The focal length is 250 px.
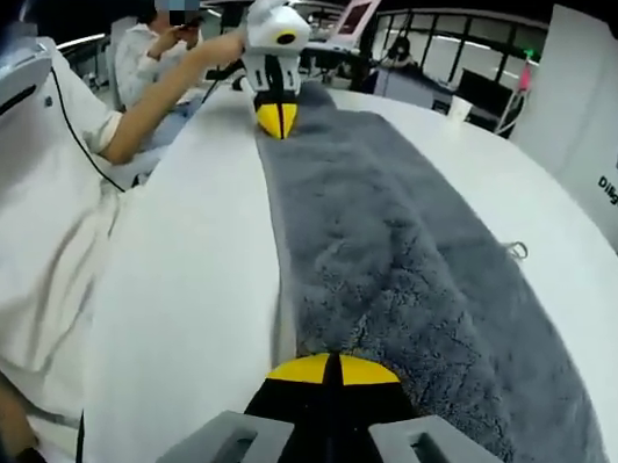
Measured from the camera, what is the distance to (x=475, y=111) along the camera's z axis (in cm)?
187.1

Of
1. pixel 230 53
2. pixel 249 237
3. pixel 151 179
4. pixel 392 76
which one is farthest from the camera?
pixel 392 76

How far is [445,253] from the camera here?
0.18 m

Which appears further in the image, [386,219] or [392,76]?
[392,76]

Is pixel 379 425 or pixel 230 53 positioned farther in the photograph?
pixel 230 53

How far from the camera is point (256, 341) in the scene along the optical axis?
12.1 centimetres

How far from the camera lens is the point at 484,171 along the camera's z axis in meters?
0.36

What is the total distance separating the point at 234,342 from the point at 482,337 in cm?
15.5

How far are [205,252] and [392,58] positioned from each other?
135.24 inches

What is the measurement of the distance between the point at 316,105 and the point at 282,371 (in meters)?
0.40

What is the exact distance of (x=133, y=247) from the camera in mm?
154

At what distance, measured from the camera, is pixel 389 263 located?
152 mm

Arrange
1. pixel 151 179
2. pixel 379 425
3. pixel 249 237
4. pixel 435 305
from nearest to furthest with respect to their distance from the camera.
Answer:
pixel 379 425 → pixel 435 305 → pixel 249 237 → pixel 151 179

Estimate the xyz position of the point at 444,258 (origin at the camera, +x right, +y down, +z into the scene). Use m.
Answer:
(0.108, 0.020, 0.175)

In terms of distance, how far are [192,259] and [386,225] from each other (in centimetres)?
14.2

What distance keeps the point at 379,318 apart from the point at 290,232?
0.09 metres

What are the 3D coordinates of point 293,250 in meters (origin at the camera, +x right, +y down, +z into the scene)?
(-0.011, 0.013, 0.168)

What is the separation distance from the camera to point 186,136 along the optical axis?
0.981 ft

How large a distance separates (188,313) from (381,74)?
3.13 meters

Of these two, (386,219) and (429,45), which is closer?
(386,219)

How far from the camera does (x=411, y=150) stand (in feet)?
1.08

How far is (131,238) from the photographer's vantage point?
0.16m

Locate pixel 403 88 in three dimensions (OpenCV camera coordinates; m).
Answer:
(0.932, -1.480, 2.079)
